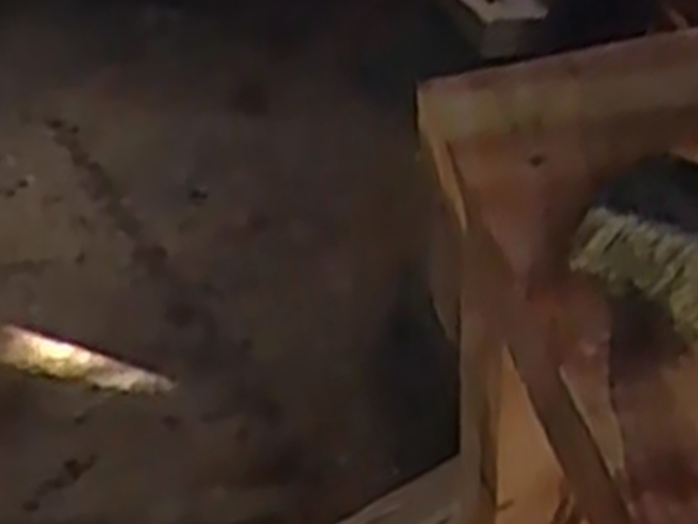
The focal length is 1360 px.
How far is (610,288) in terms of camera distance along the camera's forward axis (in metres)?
0.349

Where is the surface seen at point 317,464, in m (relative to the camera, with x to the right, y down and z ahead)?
(-0.036, 0.234, 1.563)

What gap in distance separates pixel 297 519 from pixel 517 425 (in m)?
1.079

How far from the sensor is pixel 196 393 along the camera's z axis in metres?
1.698

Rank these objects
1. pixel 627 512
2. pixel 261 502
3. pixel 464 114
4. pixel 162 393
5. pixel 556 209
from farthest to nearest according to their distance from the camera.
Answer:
pixel 162 393
pixel 261 502
pixel 464 114
pixel 556 209
pixel 627 512

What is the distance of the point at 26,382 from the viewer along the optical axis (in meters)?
1.741

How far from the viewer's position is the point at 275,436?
161.6cm

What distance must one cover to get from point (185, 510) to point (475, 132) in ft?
3.886

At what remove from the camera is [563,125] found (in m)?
0.430

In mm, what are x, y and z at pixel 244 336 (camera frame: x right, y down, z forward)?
(-137, 97, 1780)

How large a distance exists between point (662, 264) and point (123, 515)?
1.278m

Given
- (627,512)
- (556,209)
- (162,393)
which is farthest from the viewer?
(162,393)

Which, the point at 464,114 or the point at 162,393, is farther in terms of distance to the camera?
the point at 162,393

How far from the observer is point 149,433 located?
164.0cm

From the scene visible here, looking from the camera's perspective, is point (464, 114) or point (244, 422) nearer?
point (464, 114)

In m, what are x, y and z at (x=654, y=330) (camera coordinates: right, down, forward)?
(0.076, 0.017, 0.338)

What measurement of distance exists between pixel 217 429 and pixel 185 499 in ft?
0.363

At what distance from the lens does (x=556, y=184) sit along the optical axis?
15.80 inches

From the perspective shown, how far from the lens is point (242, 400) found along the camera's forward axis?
171.3 cm

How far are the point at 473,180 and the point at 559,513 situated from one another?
13.3cm

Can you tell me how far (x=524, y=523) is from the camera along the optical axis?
0.470m

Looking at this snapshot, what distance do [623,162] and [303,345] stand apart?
139.6cm

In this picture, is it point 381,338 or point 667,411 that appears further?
point 381,338
